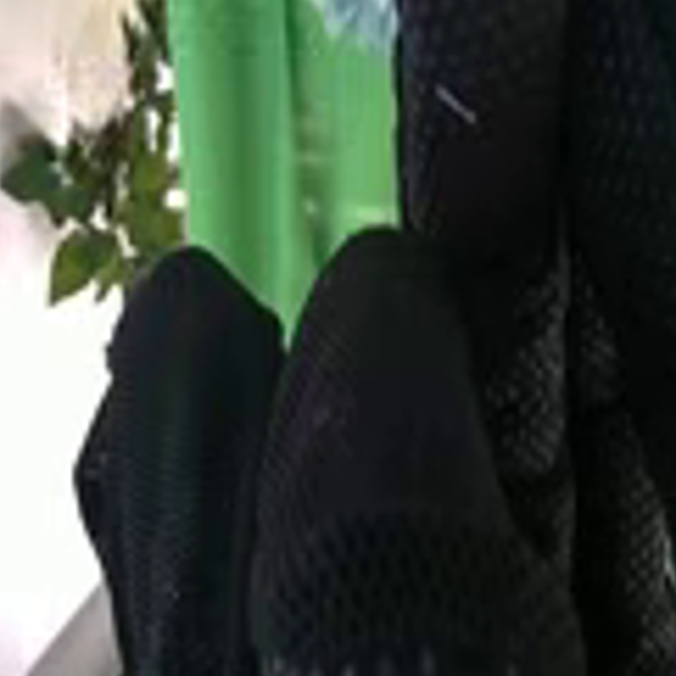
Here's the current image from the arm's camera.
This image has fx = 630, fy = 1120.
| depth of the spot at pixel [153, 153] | 2.78 metres |
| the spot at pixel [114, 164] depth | 2.77 metres |
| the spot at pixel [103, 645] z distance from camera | 3.19 metres |
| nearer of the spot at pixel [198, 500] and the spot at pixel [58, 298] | The spot at pixel [198, 500] |
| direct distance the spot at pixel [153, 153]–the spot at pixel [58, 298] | 0.51 metres |
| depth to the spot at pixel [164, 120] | 2.74 metres |
